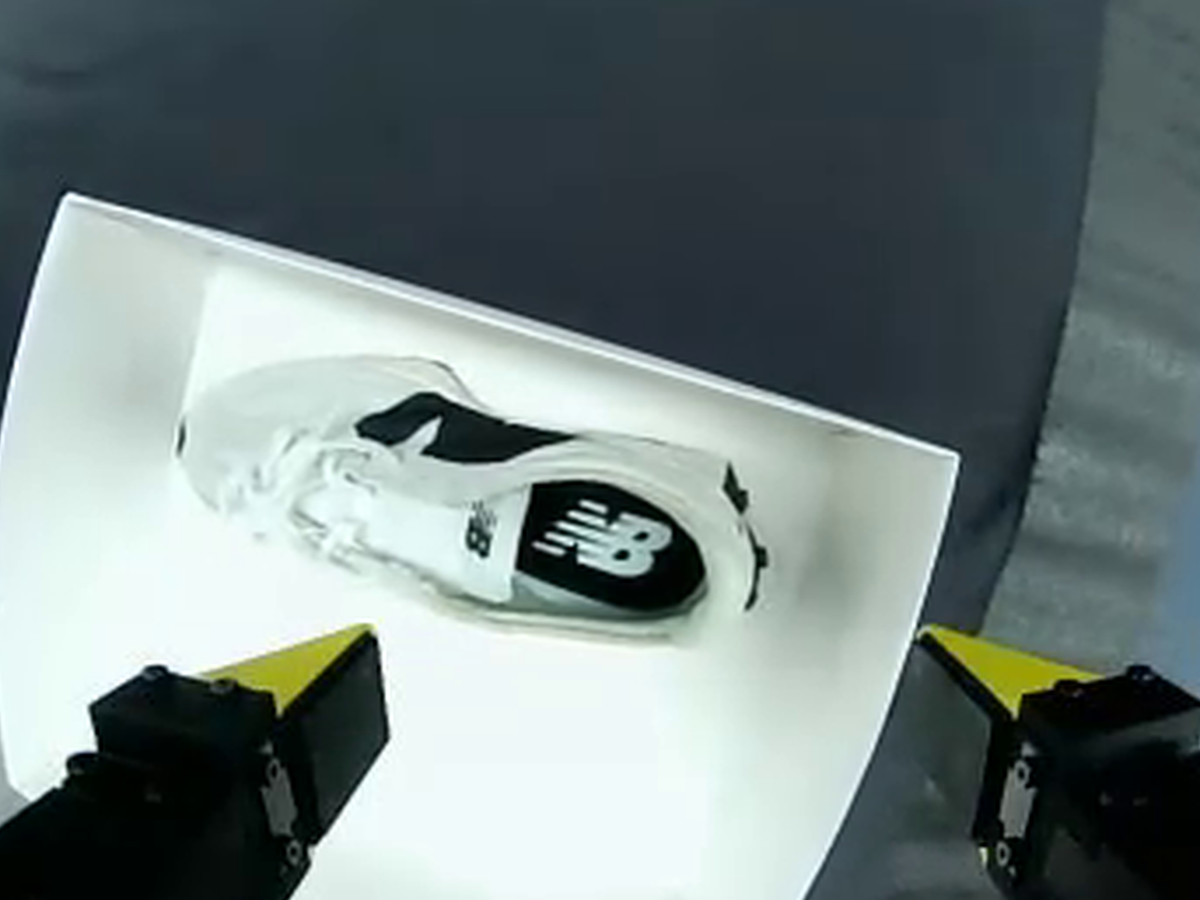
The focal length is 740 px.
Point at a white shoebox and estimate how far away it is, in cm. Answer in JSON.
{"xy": [575, 852], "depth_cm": 36.2}
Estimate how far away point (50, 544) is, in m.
0.27
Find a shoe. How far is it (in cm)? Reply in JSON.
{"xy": [365, 457], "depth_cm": 29.3}
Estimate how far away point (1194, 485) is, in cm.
38.5
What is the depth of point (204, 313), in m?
0.37
